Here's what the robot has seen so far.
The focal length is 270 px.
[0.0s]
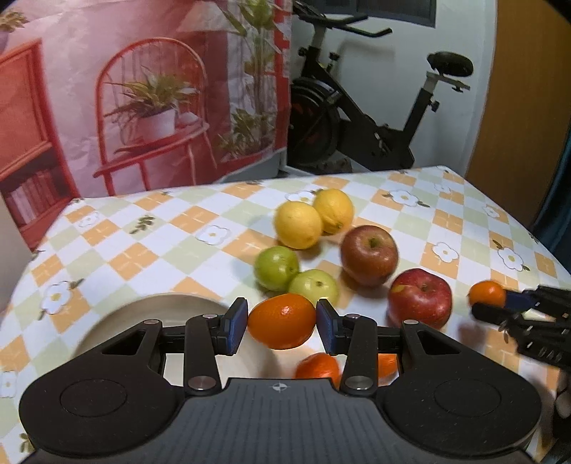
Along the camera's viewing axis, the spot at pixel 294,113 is 132.6 centimetres out.
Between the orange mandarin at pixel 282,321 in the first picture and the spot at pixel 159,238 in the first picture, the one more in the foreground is the orange mandarin at pixel 282,321 in the first picture.
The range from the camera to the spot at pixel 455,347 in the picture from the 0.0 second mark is 7.0 centimetres.
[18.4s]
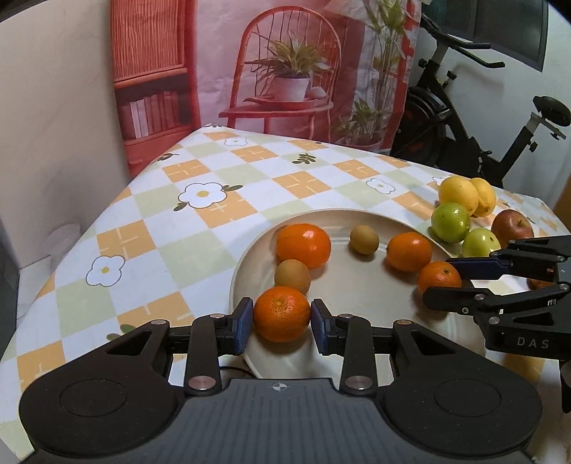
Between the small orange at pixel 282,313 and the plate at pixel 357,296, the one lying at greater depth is the plate.
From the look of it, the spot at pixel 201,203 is 28.8 centimetres from the camera.
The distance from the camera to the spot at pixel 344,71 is 84.3 centimetres.
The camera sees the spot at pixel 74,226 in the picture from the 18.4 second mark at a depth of 82.4 centimetres.
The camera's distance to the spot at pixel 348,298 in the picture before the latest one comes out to 27.5 centimetres.
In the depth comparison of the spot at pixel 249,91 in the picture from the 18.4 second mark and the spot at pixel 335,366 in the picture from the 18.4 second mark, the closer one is the spot at pixel 335,366 in the picture from the 18.4 second mark.
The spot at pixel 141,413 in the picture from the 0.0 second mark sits 4.4 centimetres from the camera.
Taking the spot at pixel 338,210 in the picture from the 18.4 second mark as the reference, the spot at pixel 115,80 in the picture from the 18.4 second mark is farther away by 21.9 centimetres.
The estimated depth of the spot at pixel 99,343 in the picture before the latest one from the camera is 19.9 centimetres.
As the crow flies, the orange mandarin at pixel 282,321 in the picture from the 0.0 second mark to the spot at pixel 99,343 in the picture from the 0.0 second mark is 19.0 centimetres.
